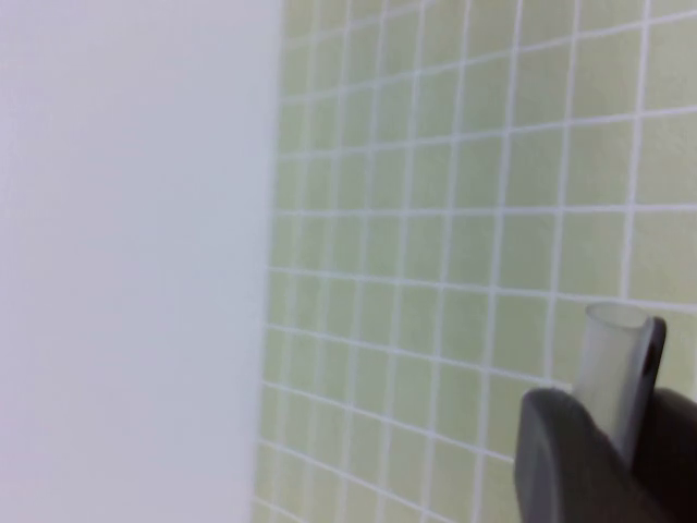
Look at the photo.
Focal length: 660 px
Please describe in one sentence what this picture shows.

A dark gripper at the lower right holds a pale, translucent tube-like object in front of a greenish-yellow surface marked with a white grid, with a plain white area on the left.

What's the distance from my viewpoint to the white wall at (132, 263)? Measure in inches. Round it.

20

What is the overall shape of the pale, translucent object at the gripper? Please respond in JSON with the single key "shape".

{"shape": "cylindrical"}

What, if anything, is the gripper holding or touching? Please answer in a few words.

A pale, translucent tube-like object.

